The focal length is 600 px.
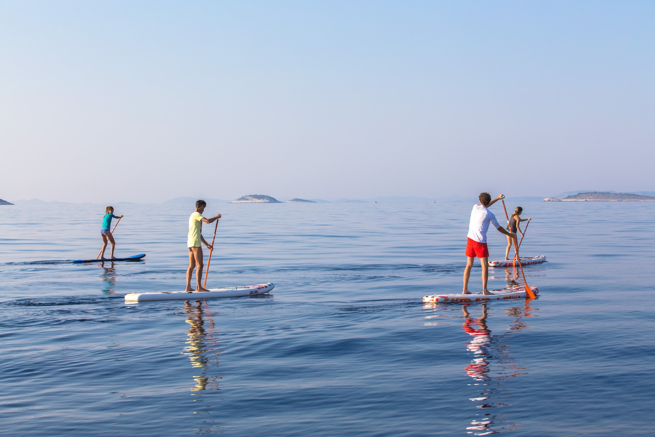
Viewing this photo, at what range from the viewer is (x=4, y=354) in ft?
28.1

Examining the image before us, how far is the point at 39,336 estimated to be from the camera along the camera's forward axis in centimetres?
974

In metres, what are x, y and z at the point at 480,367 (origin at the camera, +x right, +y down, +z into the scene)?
(1.99, 1.93, 7.77)

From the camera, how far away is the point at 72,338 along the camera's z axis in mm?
9594

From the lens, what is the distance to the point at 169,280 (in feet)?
55.8

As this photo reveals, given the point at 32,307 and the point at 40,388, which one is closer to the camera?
the point at 40,388

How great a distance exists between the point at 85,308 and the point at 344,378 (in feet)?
23.0

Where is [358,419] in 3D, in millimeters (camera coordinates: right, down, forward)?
(320, 2048, 6094)

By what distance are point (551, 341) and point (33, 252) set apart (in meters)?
23.9

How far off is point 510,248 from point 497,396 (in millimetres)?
18771

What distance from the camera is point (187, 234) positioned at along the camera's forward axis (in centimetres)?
4228

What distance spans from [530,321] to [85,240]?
3074cm

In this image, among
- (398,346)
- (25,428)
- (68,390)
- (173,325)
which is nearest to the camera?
(25,428)

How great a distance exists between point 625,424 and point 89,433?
17.3ft

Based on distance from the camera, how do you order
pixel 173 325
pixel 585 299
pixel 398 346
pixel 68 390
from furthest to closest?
pixel 585 299
pixel 173 325
pixel 398 346
pixel 68 390

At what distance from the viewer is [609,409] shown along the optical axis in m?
6.30

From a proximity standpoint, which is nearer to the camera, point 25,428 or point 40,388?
point 25,428

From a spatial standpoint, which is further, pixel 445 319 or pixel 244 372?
pixel 445 319

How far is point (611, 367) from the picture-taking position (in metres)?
7.75

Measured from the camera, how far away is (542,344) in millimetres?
8914

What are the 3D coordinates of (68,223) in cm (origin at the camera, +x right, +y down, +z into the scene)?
(-2511, 44, 5812)

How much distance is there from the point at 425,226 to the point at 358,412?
41.9 m

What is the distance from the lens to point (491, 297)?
12.7 m
